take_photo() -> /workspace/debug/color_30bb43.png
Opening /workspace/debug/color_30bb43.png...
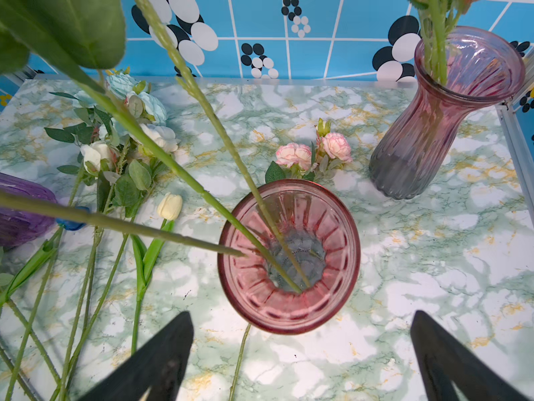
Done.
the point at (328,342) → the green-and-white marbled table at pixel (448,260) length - 22.0 centimeters
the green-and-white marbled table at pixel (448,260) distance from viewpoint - 31.8 centimeters
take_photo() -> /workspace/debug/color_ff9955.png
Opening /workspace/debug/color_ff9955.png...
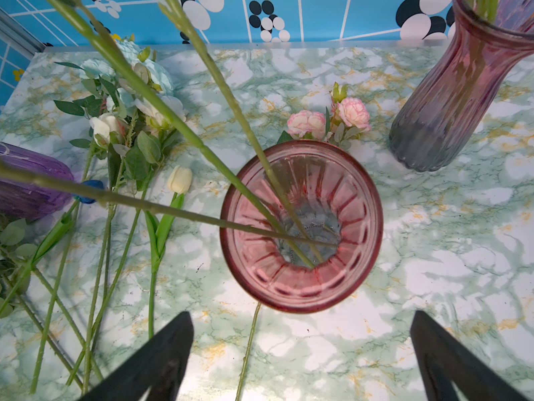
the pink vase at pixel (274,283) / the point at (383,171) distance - 29.4 centimeters
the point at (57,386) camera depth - 35.8 centimeters
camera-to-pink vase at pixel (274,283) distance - 13.4 centimeters
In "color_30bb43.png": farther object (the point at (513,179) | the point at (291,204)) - The point at (513,179)
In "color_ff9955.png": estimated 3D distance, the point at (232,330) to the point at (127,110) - 39.2 centimeters
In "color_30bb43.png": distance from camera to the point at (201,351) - 33.3 centimeters
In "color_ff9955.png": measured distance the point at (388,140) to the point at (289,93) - 20.4 centimeters
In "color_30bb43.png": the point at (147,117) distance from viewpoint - 47.7 centimeters
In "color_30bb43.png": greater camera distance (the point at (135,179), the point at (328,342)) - The point at (135,179)
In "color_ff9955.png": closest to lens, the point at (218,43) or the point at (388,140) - The point at (388,140)
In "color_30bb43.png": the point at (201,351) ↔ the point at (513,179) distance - 58.0 centimeters
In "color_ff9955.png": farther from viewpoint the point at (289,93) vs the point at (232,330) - The point at (289,93)
